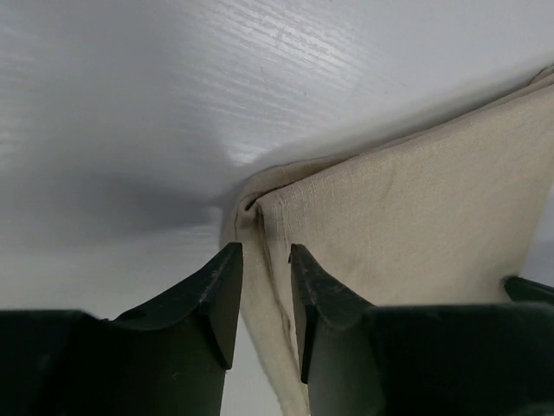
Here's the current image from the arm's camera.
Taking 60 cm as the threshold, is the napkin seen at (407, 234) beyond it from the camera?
nope
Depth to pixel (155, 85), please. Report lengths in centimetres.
approx. 12.2 cm
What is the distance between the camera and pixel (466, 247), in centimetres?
approx. 27.1 cm
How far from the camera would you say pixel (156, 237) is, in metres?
approx. 0.154 m
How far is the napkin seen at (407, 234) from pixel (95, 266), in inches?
approx. 7.2 in
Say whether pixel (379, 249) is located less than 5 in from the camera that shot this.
nope
